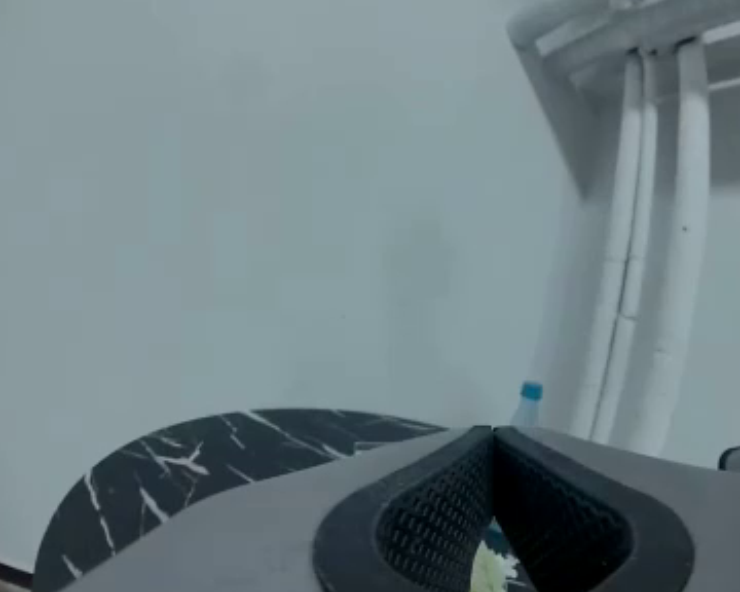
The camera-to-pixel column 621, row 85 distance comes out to 30.3 inches.
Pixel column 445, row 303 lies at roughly 32.6 inches from the camera.
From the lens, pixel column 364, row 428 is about 26.8 inches away.
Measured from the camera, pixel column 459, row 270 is 32.7 inches away.
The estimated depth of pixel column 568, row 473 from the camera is 2.5 inches.
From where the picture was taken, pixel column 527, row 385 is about 15.0 inches away.
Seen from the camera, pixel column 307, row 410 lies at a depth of 28.7 inches.
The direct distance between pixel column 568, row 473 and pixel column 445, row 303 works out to 30.7 inches.
